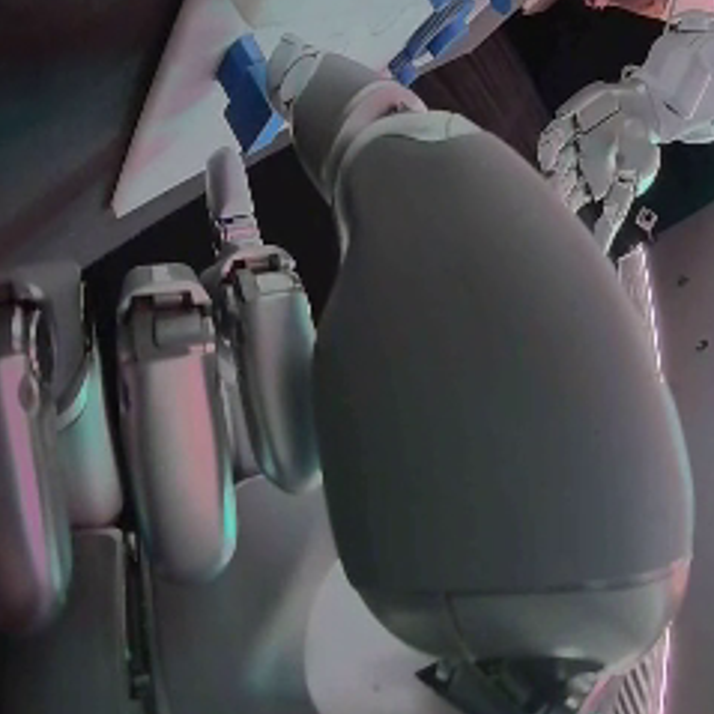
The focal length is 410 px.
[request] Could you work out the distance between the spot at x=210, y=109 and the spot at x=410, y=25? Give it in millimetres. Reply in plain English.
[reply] Going straight from the spot at x=210, y=109 to the spot at x=410, y=25 covers 138 millimeters.
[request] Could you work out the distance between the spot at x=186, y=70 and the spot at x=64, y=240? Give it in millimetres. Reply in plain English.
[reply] Going straight from the spot at x=186, y=70 to the spot at x=64, y=240 covers 116 millimeters.
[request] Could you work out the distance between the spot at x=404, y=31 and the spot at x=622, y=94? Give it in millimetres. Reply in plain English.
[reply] Going straight from the spot at x=404, y=31 to the spot at x=622, y=94 covers 243 millimeters.
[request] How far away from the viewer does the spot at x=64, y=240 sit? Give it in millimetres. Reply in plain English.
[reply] The range from the camera to the spot at x=64, y=240 is 166 millimeters.
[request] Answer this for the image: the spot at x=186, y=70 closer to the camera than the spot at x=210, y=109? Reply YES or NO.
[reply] YES.
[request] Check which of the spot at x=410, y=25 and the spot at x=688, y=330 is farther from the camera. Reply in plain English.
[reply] Between the spot at x=688, y=330 and the spot at x=410, y=25, the one that lies farther from the camera is the spot at x=688, y=330.
